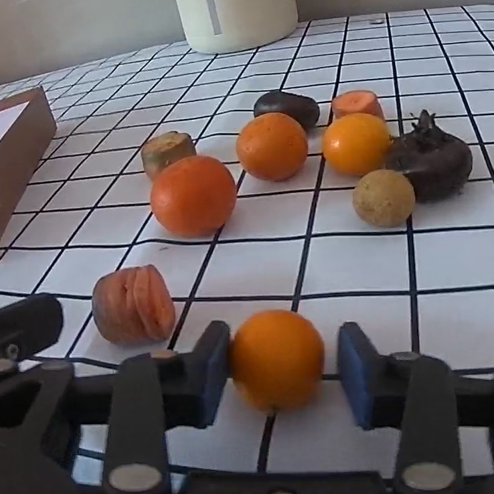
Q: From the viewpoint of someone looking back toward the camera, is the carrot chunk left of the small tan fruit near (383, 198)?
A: No.
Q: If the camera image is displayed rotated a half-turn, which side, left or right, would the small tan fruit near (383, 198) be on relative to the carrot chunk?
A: Left.
